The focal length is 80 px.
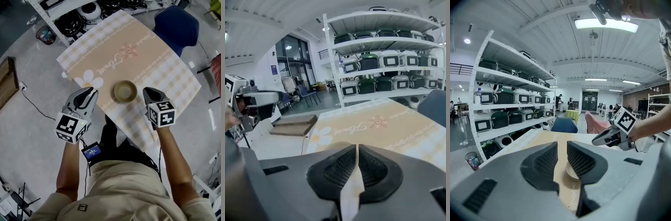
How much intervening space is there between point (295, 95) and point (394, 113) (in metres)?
4.558

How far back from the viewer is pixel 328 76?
636.0 cm

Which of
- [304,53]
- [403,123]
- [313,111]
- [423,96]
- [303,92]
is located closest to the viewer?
[403,123]

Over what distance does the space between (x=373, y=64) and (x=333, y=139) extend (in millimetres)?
1090

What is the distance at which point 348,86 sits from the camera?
1.211 metres

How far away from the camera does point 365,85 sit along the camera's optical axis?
3.685ft

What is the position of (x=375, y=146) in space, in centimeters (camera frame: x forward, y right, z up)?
(23.3, 13.7, -13.2)

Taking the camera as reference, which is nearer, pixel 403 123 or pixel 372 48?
pixel 403 123

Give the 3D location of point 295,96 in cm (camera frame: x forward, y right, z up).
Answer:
(405.0, -216.6, 68.4)

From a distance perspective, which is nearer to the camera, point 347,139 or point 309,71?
point 347,139

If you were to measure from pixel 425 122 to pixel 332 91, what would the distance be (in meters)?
4.263

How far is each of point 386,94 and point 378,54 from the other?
0.621 meters

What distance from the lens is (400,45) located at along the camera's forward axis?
2.337ft

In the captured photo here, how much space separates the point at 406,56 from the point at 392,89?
0.596 m

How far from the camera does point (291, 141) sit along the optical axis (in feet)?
6.147

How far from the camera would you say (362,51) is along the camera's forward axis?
3.836 feet

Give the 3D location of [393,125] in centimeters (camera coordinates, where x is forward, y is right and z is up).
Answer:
(27.9, 25.9, -7.3)

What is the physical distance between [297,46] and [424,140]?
23.413ft

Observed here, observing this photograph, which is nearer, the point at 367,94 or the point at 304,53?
the point at 367,94

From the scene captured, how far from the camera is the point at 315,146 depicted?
1.115 feet

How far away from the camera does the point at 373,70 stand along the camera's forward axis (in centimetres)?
85.8

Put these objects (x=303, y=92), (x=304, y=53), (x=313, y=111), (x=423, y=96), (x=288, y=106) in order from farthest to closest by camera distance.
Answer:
(x=304, y=53), (x=288, y=106), (x=303, y=92), (x=313, y=111), (x=423, y=96)

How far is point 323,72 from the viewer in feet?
20.513
